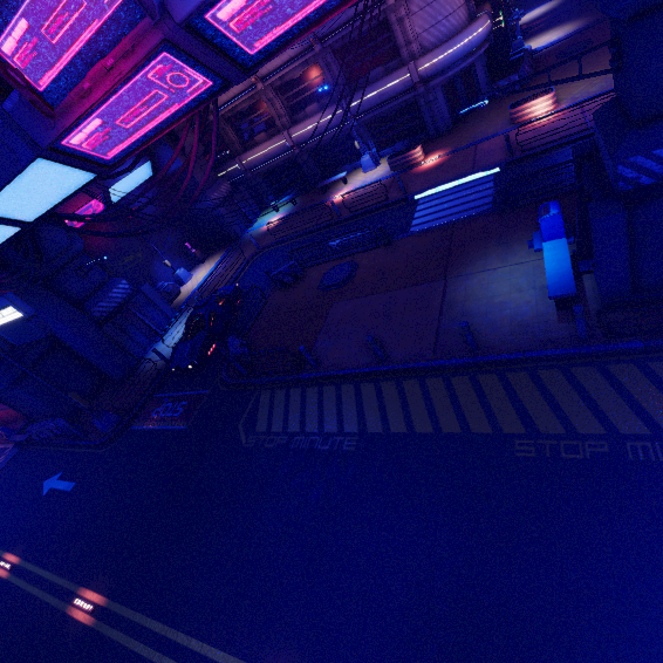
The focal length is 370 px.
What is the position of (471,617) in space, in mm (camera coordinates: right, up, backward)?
(2507, -5086, -6742)

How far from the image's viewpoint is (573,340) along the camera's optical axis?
30.1 ft

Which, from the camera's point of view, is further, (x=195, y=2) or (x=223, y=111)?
(x=223, y=111)

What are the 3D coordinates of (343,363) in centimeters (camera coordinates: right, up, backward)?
(46, -110, -1303)

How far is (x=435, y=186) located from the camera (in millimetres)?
19219

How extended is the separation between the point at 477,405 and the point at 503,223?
811cm

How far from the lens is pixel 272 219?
97.4 feet

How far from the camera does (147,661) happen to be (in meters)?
9.40

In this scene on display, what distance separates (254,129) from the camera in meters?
28.7

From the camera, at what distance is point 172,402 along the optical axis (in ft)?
57.5

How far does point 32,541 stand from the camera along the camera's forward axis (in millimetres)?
15380

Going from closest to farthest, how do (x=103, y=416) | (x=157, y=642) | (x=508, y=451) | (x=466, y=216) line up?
(x=508, y=451) → (x=157, y=642) → (x=466, y=216) → (x=103, y=416)

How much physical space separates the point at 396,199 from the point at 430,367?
12.7 m

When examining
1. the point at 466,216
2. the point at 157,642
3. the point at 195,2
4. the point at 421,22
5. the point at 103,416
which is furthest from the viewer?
the point at 421,22

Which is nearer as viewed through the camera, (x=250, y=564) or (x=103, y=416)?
(x=250, y=564)

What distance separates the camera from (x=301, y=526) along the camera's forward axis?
32.0 feet

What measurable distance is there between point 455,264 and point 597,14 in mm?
28049

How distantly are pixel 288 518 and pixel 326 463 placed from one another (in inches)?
65.9

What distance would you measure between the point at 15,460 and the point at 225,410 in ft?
50.8

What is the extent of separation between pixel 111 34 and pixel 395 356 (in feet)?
32.5

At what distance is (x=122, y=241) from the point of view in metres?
26.4

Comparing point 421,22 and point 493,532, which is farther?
point 421,22

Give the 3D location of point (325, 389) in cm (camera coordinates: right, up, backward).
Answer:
(-19, -197, -1290)
